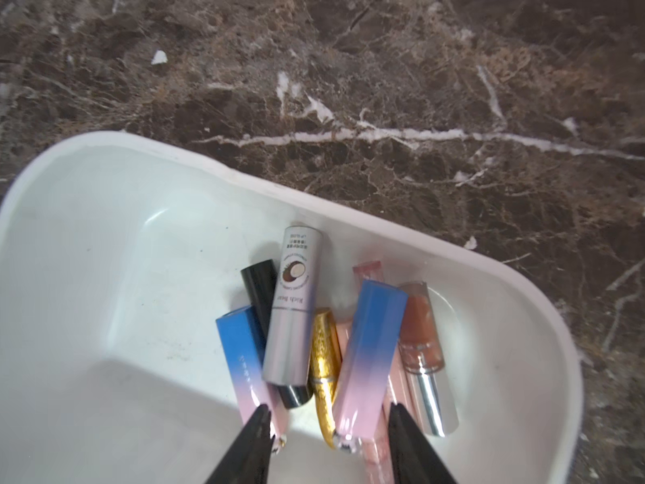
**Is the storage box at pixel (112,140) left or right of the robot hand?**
left

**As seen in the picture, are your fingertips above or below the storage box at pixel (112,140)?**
below

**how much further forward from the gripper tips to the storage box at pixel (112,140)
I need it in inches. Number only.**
2.1

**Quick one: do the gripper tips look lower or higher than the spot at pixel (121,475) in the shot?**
higher

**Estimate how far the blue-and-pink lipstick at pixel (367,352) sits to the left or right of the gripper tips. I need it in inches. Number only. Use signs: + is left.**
-0.7

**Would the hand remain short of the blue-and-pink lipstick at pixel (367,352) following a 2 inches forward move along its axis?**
no

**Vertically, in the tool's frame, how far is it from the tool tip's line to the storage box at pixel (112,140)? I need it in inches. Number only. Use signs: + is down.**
-2.9

